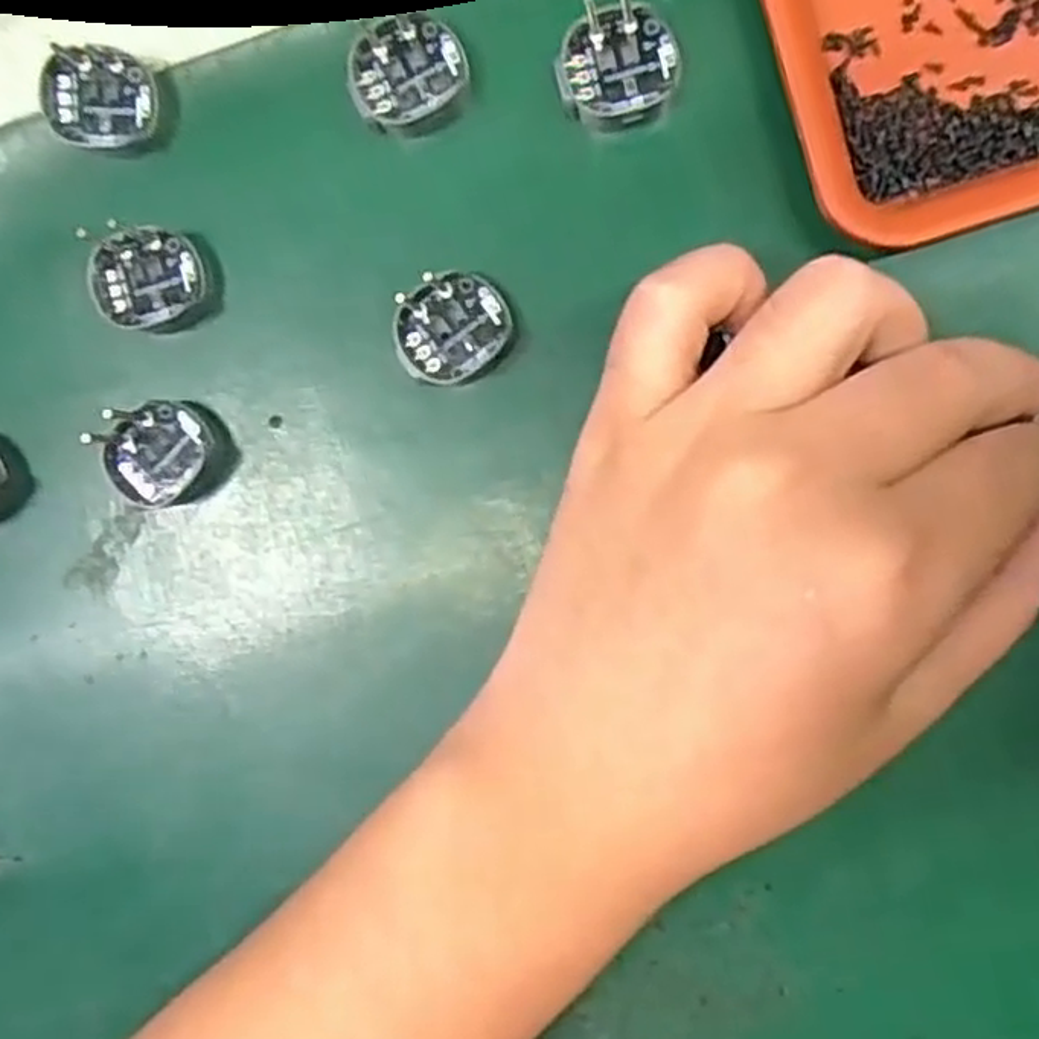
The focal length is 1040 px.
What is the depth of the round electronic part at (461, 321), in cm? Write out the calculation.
Opposite edges: (392, 328), (515, 328)
Real span ≈ 3.0 cm
Span in pixels = 515 - 392 = 123 px
Depth = focal length × real span / span in pixels = 1040 × 3.0 / 123 = 25.4 cm
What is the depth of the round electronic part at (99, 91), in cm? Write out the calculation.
Opposite edges: (39, 99), (160, 99)
Real span ≈ 3.1 cm
Span in pixels = 160 - 39 = 121 px
Depth = focal length × real span / span in pixels = 1040 × 3.1 / 121 = 26.6 cm
